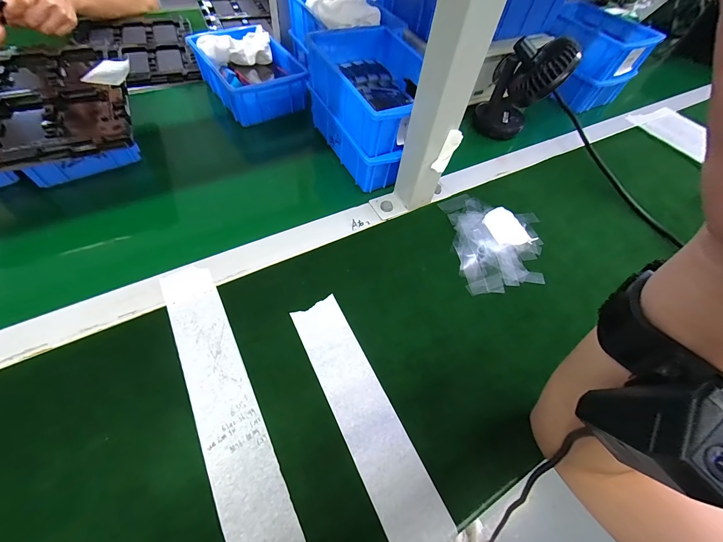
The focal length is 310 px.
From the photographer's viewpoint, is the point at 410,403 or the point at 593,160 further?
the point at 593,160

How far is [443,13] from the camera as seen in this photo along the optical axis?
0.855ft

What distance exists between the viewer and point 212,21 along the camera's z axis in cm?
70.9

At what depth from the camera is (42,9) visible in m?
0.529

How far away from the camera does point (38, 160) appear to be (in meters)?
0.338

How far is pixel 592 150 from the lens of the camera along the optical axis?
1.684ft

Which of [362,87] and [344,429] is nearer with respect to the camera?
[344,429]

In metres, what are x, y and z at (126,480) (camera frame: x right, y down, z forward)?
(-0.189, 0.169, 0.247)

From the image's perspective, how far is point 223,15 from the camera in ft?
2.379

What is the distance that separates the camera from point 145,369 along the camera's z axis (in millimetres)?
292

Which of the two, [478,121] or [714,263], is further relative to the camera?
[478,121]

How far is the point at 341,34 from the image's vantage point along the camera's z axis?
446 mm

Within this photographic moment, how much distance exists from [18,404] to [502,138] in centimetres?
71.8

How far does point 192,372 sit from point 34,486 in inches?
5.03

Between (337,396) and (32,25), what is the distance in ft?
2.665

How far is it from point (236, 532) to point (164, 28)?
3.009 feet

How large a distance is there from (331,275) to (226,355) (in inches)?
5.46

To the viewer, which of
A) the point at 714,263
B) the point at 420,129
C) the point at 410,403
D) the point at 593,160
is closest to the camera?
the point at 714,263

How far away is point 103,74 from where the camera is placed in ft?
1.409

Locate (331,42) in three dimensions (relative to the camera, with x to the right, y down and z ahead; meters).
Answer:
(-0.043, -0.332, 0.447)

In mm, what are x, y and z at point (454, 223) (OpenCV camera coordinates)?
(127, -65, 418)

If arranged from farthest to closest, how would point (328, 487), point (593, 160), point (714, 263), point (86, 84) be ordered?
1. point (593, 160)
2. point (86, 84)
3. point (328, 487)
4. point (714, 263)

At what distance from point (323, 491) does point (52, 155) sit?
0.449 metres
